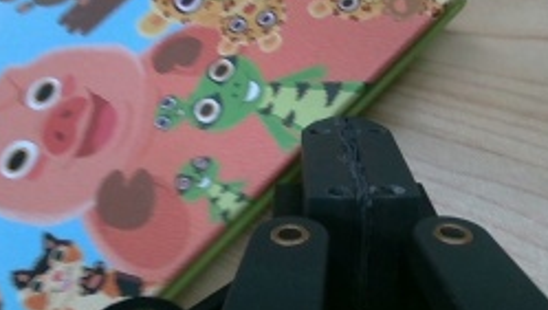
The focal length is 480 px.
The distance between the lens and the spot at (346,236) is 2.8 in.
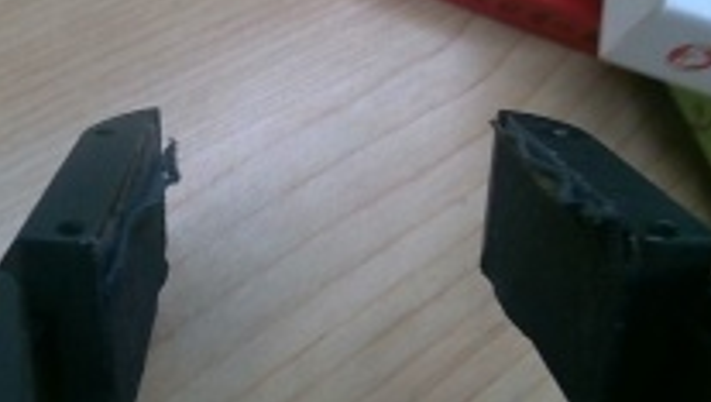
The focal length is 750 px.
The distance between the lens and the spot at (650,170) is 6.1 in.
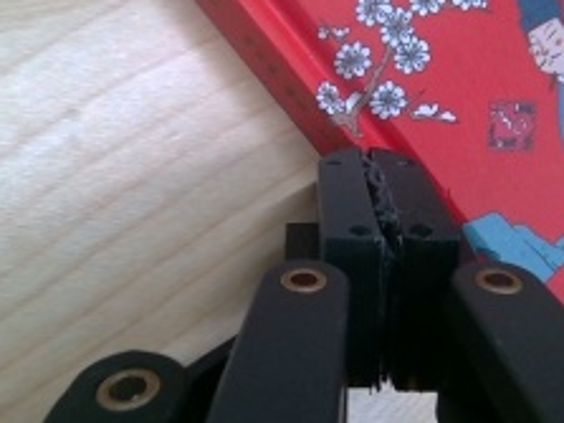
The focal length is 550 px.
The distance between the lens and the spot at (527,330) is 2.4 in.
